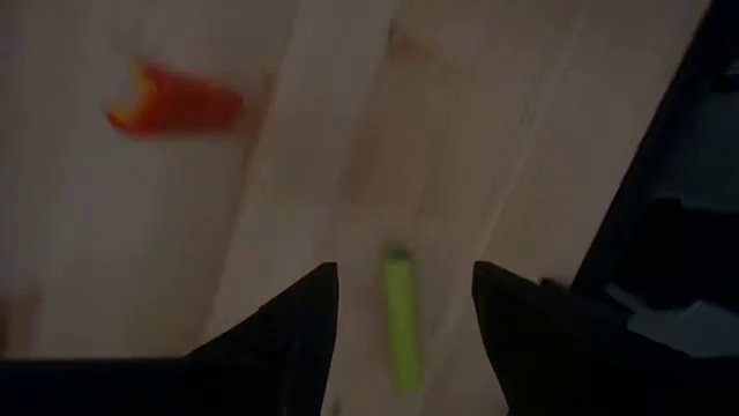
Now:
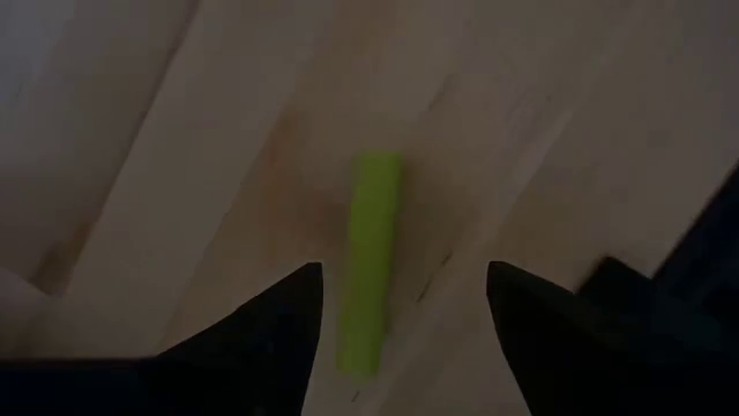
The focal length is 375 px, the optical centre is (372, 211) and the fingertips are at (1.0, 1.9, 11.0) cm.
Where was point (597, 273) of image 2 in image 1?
[540, 289]
